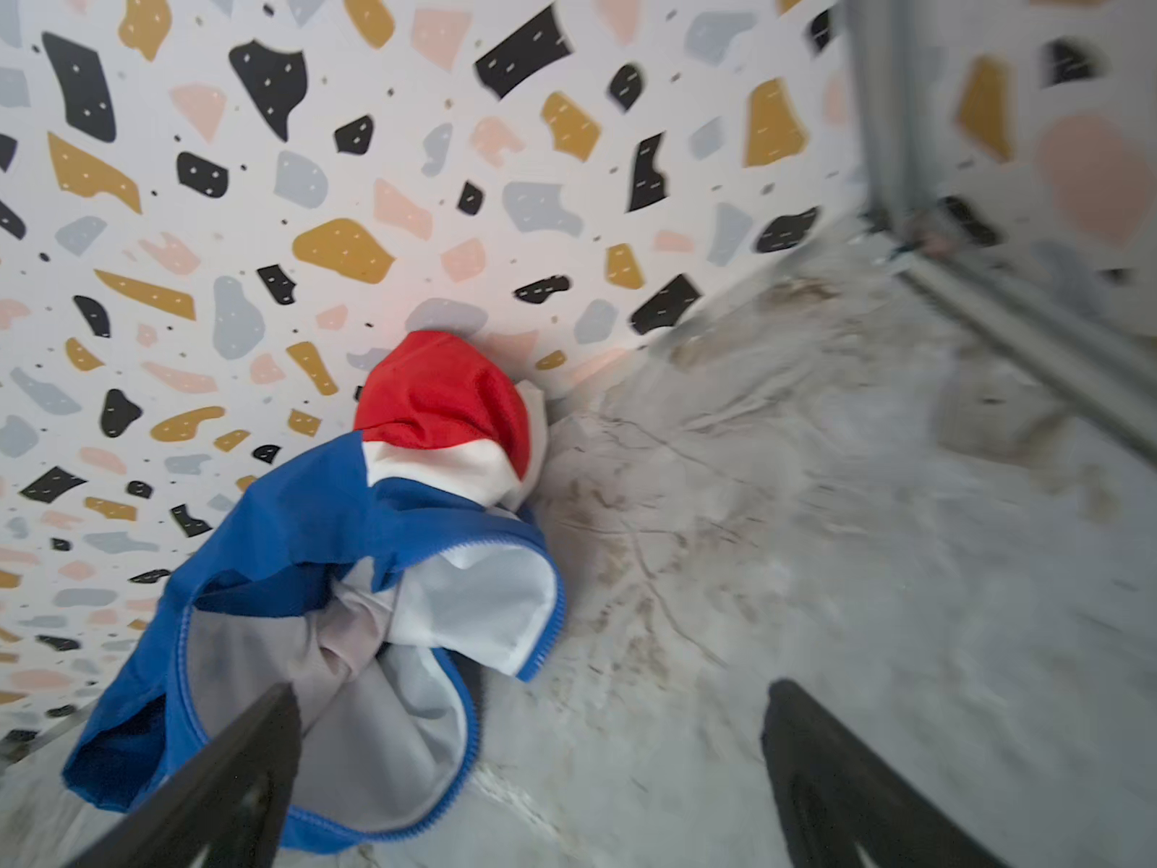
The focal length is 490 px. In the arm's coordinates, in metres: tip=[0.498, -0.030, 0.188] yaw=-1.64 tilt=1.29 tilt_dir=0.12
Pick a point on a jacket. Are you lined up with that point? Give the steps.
Jacket: pixel (338, 571)
Spot straight below the gripper: (761, 822)
Gap right in the image ≈ -0.205 m
Gap up in the image ≈ 0.131 m
Image right, in the arm's axes = (cos(yaw), sin(yaw)) = (cos(-1.64), sin(-1.64)) = (-0.069, -0.998)
Image up, in the arm's axes = (-sin(yaw), cos(yaw)) = (0.998, -0.069)
Move = gap right × image right + gap up × image up = -0.205 × (-0.069, -0.998) + 0.131 × (0.998, -0.069) = (0.145, 0.196) m
Target = tip + move = (0.498, -0.030) + (0.145, 0.196) = (0.643, 0.166) m
Length of the move = √(0.145² + 0.196²) = 0.244 m
Lined up (within 0.02 m)? 0.244 ≥ 0.02, so no
